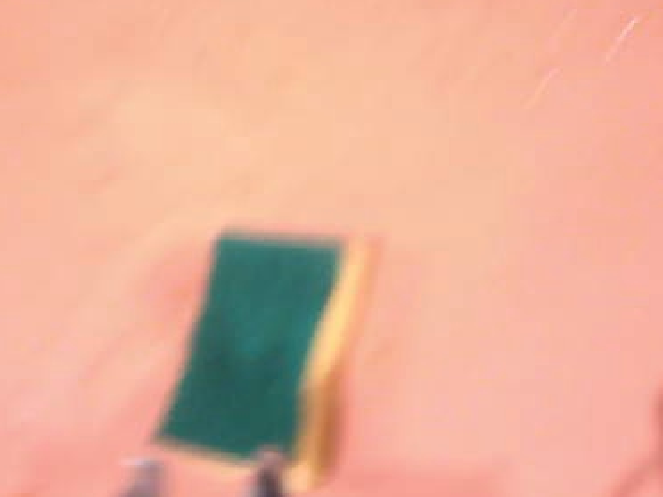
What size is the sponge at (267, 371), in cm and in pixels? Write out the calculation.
True span ≈ 9.7 cm
Edges: (239, 462), (308, 241)
Span in the image = √((308 - 239)² + (462 - 241)²) = 232 px
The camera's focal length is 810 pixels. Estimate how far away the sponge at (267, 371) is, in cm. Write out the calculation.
Depth = focal length · true span / span in the image = 810 · 9.7 / 232 = 33.9 cm
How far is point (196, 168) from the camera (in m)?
0.461
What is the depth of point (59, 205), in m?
0.496
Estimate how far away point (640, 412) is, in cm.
29.9
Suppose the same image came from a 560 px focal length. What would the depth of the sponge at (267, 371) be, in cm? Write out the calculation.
Depth = focal length · true span / span in the image = 560 · 9.7 / 232 = 23.4 cm
